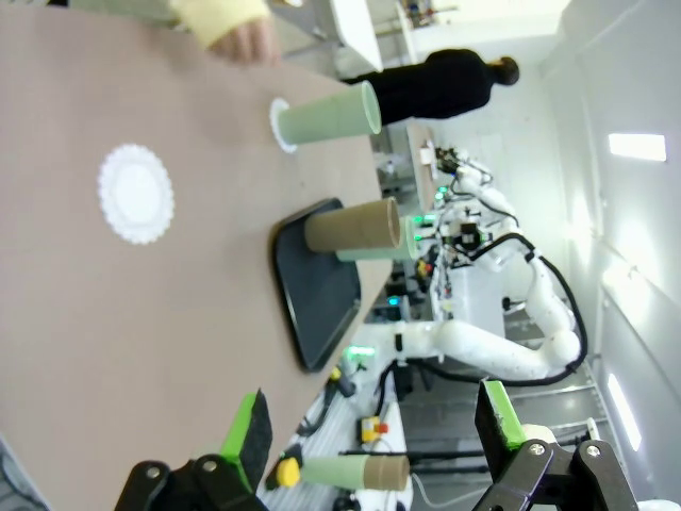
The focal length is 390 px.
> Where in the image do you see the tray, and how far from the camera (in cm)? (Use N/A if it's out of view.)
(315, 302), 70 centimetres
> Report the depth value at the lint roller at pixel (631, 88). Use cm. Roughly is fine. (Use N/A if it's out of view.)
N/A
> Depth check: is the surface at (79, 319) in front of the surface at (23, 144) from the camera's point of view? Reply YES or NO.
NO
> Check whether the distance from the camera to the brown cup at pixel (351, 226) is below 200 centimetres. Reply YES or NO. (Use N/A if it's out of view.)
YES
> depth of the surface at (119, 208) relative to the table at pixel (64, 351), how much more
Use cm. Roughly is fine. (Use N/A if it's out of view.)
7 centimetres farther.
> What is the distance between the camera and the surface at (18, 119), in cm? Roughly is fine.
I'd estimate 21 centimetres.
